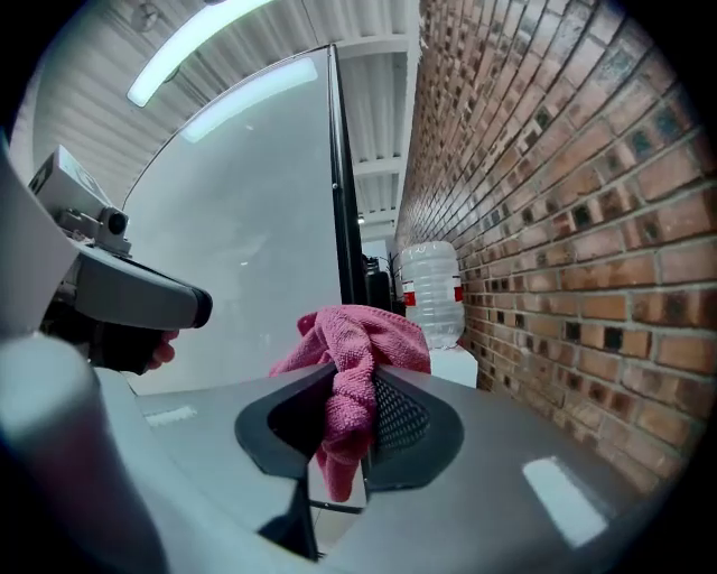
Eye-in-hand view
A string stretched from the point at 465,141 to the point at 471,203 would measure 25.9 centimetres.
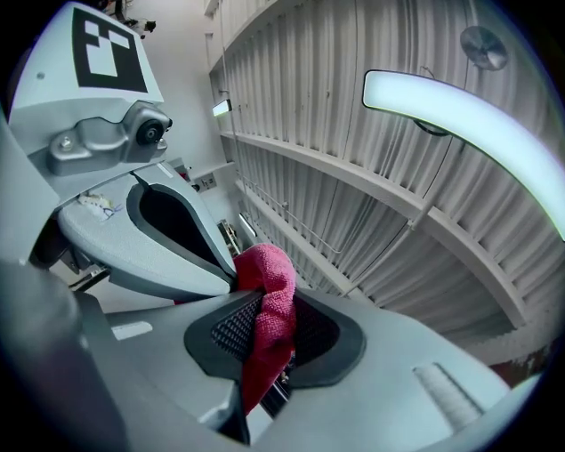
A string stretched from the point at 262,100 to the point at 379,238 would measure 218.4 centimetres.
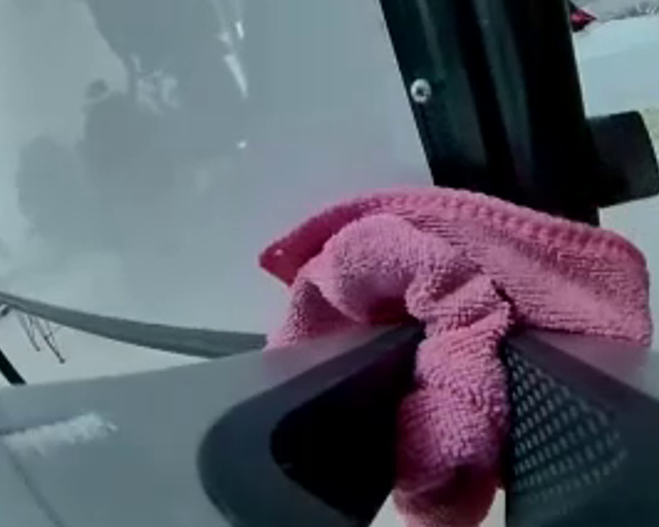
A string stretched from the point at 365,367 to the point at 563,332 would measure 5.3 centimetres.
